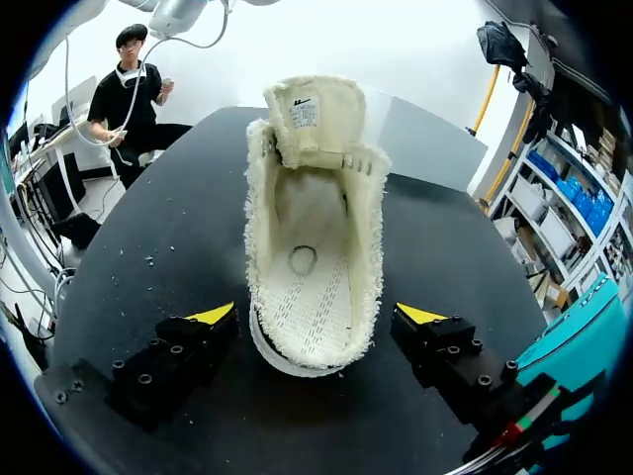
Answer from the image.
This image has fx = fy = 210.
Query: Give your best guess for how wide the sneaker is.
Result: 7.7 centimetres.
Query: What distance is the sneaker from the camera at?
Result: 19.5 centimetres.
